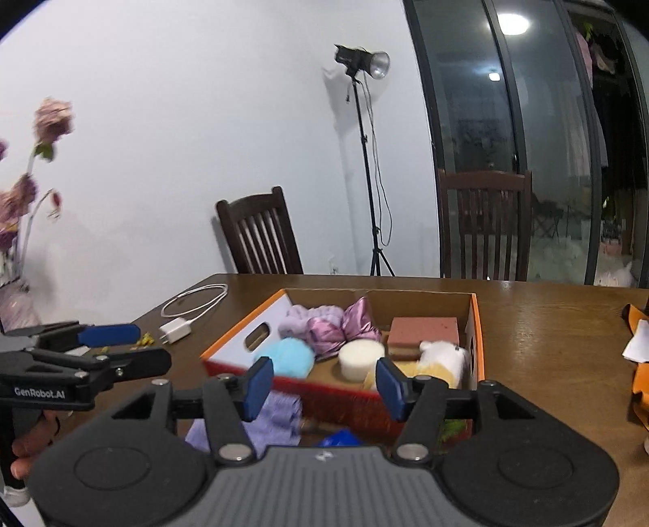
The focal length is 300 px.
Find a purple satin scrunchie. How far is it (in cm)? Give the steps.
Pixel: (325, 337)
Edges: (308, 343), (370, 319)
Size in pixels = √((370 − 308)² + (343 − 319)²) = 66 px
True size ≈ 9.9 cm
Depth = focal length × true size / size in pixels = 300 × 9.9 / 66 = 45.0 cm
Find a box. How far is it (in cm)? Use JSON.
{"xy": [334, 399], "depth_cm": 28.7}
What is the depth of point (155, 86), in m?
0.65
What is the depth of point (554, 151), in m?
1.37
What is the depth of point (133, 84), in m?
0.58
